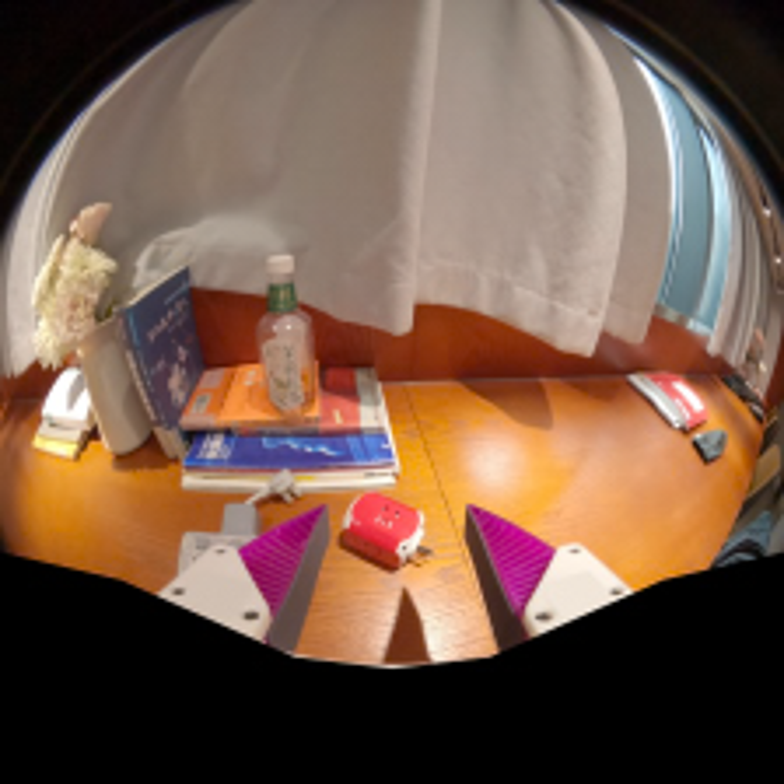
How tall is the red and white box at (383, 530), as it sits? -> About 56 mm.
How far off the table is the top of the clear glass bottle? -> About 246 mm.
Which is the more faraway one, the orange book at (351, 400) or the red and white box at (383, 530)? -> The orange book.
